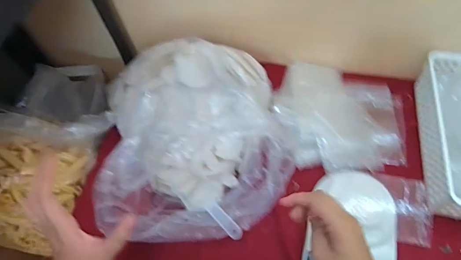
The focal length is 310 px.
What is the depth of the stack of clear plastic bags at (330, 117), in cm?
58.3
